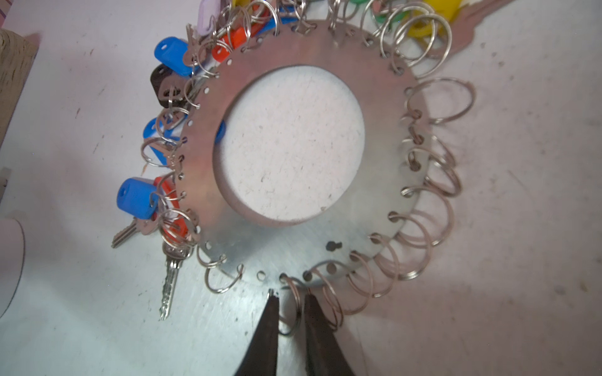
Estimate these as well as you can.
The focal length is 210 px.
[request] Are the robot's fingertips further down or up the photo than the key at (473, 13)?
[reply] In the photo, the robot's fingertips appear further down.
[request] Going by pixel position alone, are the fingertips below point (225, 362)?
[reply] No.
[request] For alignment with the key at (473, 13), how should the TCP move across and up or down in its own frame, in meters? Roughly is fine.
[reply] You'd move 0.09 meters right and 0.11 meters up.
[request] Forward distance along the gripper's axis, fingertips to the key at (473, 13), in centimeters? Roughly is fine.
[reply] Approx. 6 centimeters.
